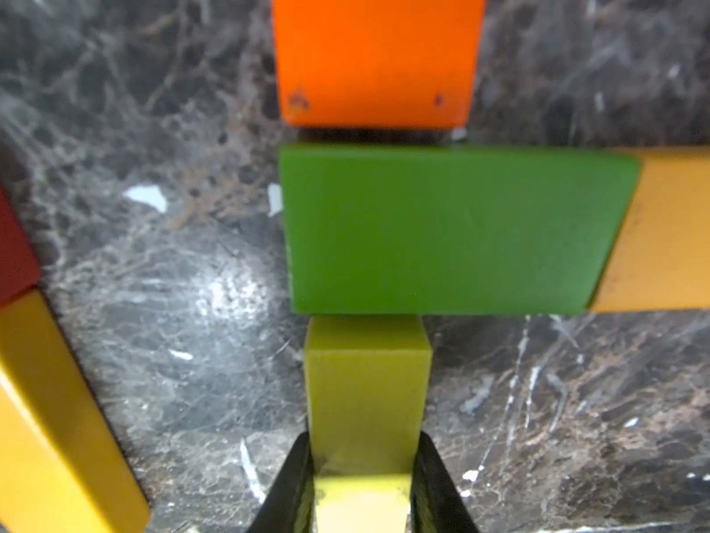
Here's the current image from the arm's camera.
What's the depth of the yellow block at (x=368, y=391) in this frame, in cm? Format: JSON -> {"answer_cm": 6.9}
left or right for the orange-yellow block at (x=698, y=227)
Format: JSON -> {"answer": "right"}
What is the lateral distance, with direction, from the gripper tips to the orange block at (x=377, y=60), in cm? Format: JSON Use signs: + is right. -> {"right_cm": 0.2}
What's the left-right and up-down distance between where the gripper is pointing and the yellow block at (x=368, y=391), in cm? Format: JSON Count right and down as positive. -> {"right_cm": 0.1, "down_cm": -3.4}
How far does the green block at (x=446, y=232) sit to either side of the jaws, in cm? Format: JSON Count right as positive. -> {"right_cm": 1.5}
